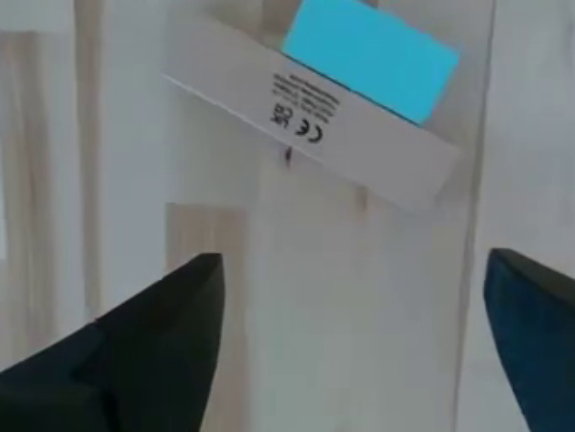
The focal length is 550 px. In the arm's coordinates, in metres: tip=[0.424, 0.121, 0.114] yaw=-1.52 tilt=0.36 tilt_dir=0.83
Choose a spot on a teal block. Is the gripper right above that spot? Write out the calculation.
Teal block: at (370, 53)
Where the gripper would land: (401, 202)
Gap right in the image ≈ -0.012 m
Gap up in the image ≈ 0.056 m
Image right, in the arm's axes = (cos(yaw), sin(yaw)) = (cos(-1.52), sin(-1.52)) = (0.051, -0.999)
Image up, in the arm's axes = (-sin(yaw), cos(yaw)) = (0.999, 0.051)
Move = gap right · image right + gap up · image up = -0.012 · (0.051, -0.999) + 0.056 · (0.999, 0.051) = (0.055, 0.015) m
Target = tip + move = (0.424, 0.121) + (0.055, 0.015) = (0.479, 0.136) m
Length of the move = √(0.055² + 0.015²) = 0.057 m
Lined up (within 0.02 m)? 0.057 ≥ 0.02, so no
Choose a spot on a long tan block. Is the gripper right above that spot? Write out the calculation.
Long tan block: at (316, 112)
Where the gripper would land: (401, 202)
Gap right in the image ≈ -0.033 m
Gap up in the image ≈ 0.035 m
Image right, in the arm's axes = (cos(yaw), sin(yaw)) = (cos(-1.52), sin(-1.52)) = (0.051, -0.999)
Image up, in the arm's axes = (-sin(yaw), cos(yaw)) = (0.999, 0.051)
Move = gap right · image right + gap up · image up = -0.033 · (0.051, -0.999) + 0.035 · (0.999, 0.051) = (0.033, 0.035) m
Target = tip + move = (0.424, 0.121) + (0.033, 0.035) = (0.457, 0.156) m
Length of the move = √(0.033² + 0.035²) = 0.048 m
Lined up (within 0.02 m)? 0.048 ≥ 0.02, so no
